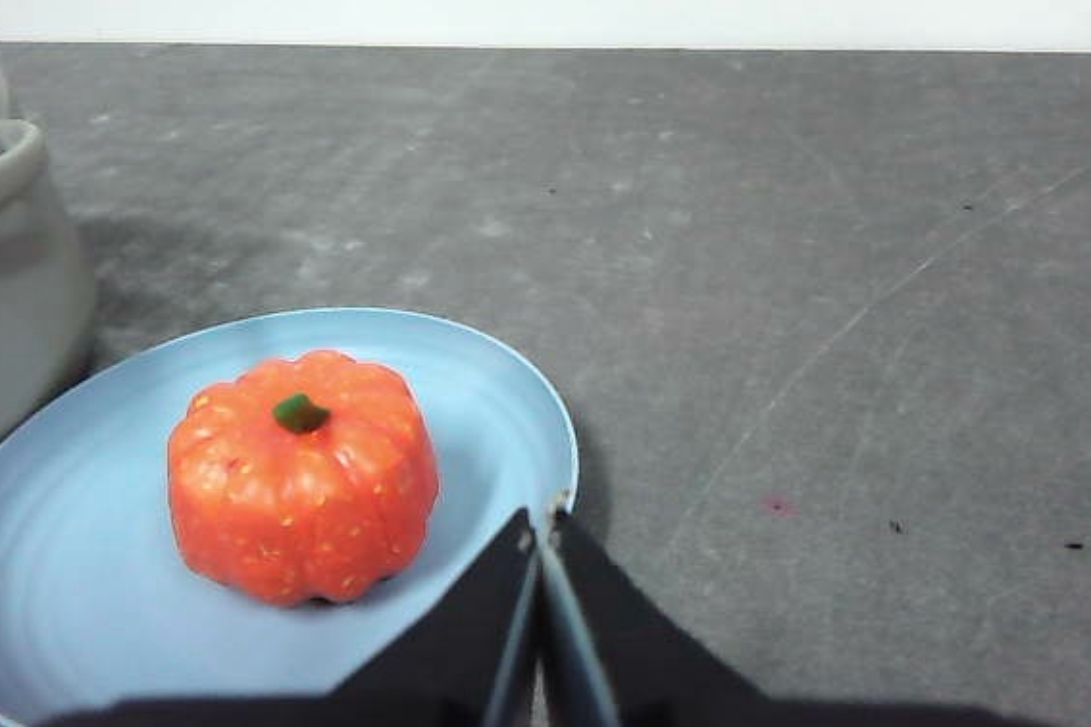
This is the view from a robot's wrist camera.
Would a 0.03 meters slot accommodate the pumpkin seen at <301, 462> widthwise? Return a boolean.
False
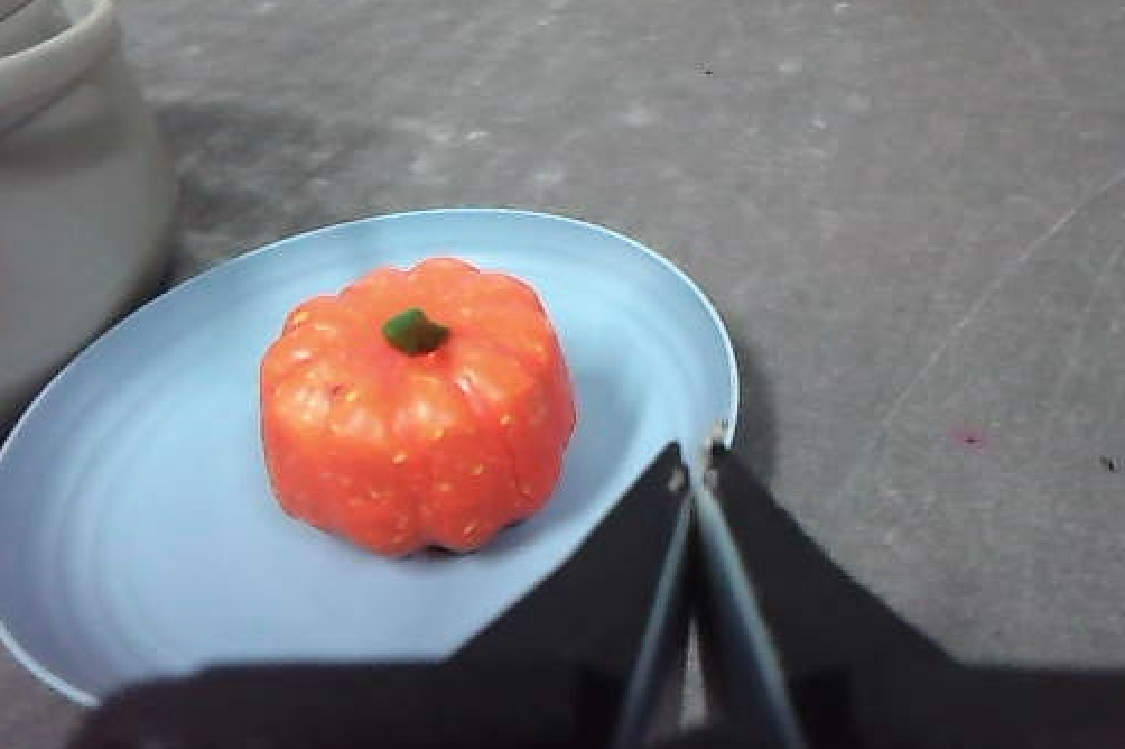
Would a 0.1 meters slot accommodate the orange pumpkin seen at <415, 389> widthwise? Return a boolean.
True
